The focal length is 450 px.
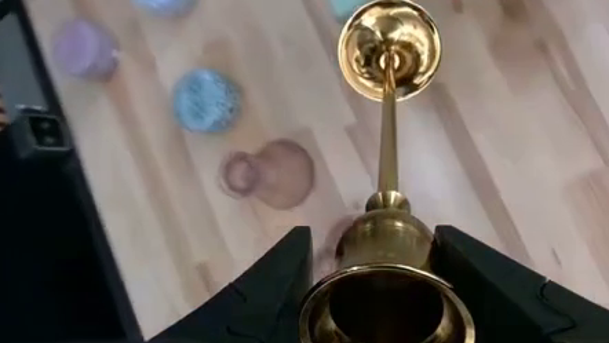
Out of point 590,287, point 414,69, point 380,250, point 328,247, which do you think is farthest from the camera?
point 328,247

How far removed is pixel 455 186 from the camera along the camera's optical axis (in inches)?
15.33

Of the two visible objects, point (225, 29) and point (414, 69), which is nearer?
point (414, 69)

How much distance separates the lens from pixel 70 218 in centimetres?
70.0

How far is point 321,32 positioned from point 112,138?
0.27 metres

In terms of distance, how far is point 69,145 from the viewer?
544mm

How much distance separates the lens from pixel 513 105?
373mm

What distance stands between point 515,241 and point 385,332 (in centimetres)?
32.3

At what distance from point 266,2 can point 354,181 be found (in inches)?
8.10

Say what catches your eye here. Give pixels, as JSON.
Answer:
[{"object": "stem", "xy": [386, 148]}]

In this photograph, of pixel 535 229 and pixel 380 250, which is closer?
pixel 380 250

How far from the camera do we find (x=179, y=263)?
495 mm

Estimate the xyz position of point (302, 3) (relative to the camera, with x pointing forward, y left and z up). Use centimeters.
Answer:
(45.1, 0.1, 16.7)

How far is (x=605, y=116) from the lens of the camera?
346mm

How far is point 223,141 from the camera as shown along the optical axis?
0.48 meters

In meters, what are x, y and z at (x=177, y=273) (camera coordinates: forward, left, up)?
(0.496, 0.136, -0.110)

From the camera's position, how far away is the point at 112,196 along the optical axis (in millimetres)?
530

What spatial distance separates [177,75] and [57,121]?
16.1 cm
